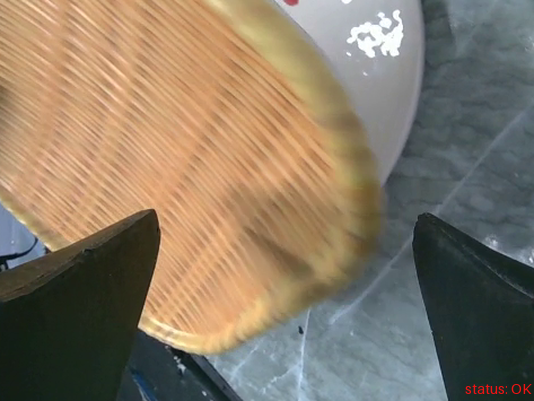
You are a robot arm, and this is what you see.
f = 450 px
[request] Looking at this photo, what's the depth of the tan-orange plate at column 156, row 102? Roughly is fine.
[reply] 14 cm from the camera.
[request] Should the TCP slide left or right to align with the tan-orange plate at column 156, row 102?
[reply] Easy: left.
